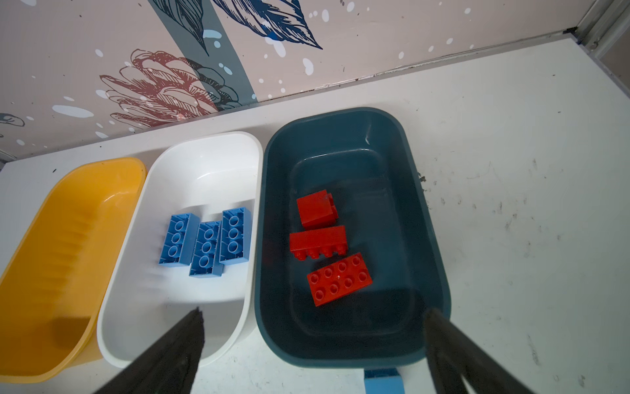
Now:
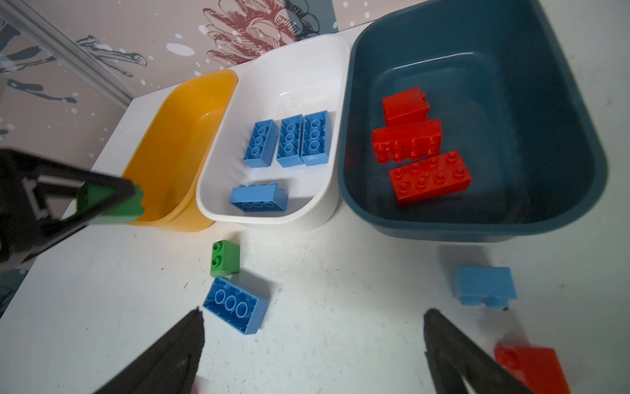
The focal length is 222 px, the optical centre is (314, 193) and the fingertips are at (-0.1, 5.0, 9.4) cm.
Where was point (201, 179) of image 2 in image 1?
[104, 309]
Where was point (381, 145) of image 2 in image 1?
[298, 251]
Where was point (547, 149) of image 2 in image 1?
[420, 260]
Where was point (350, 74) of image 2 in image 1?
[264, 180]
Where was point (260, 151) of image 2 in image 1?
[178, 250]
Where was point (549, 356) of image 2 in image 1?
out of view
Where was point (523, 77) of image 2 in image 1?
[402, 187]
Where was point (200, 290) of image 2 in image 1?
out of view
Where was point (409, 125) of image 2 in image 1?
[319, 231]
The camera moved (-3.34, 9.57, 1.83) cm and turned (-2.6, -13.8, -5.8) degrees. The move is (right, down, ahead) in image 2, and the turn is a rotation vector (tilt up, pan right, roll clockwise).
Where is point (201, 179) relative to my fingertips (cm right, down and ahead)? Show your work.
Same point in image 1: (104, 309)
Lens distortion: small, but non-square pixels can throw off triangulation
Estimated depth ≈ 25.6 cm
Right of the camera = (x - centre x) · depth / focal length = (201 - 314) · 25.6 / 222 = -13.0 cm
Down from the camera = (y - centre y) · depth / focal length = (179 - 193) · 25.6 / 222 = -1.6 cm
Offset = (right, down, depth) - fingertips = (-13.0, -1.6, 25.6) - (-0.1, 5.0, 9.4) = (-12.9, -6.6, 16.2) cm
Would closing now pinch that exact spot? no
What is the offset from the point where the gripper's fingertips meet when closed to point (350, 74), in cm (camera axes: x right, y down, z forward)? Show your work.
Same point in image 1: (264, 180)
Lens distortion: small
Without the rotation = (264, 180) rotated by (2.6, 13.8, 5.8) degrees = (320, 168)
Shift in y = 168 - 74 = 94 px
Pixels from centre = 168 - 193 = -25 px
Depth = (focal length · move down - pixels from centre · move ahead) / shift = (222 · 9.57 - (-25) · 1.83) / 94 = (2124.54 - (-45.75)) / 94 = 2170.29 / 94 = 23.1 cm
Right of the camera ≈ 3.8 cm
Down from the camera ≈ -11.6 cm
Offset = (right, down, depth) - fingertips = (3.8, -11.6, 23.1) - (-0.1, 5.0, 9.4) = (3.9, -16.6, 13.7) cm
Would closing now pinch that exact spot? no
